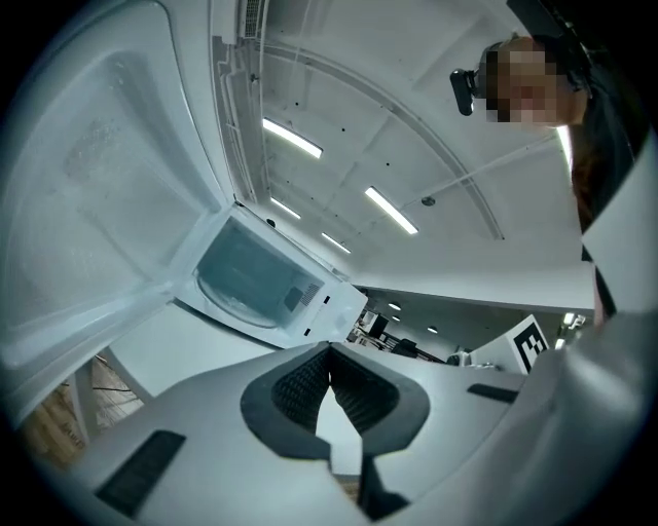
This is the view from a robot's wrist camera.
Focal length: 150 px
Operator: depth from camera for pixel (208, 242)
Give it in feet. Answer in JSON.
Robot: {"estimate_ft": 0.9}
Operator: Of the two, pixel (377, 192) and pixel (212, 314), which one is farther back? Answer in JSON.
Robot: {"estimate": "pixel (377, 192)"}
Operator: Roughly how much farther back than pixel (336, 318) is pixel (337, 125), in feet? Answer in JSON.
Robot: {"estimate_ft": 6.1}
Operator: depth from camera for pixel (250, 130)
Give it in feet. Answer in JSON.
Robot: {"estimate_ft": 8.8}
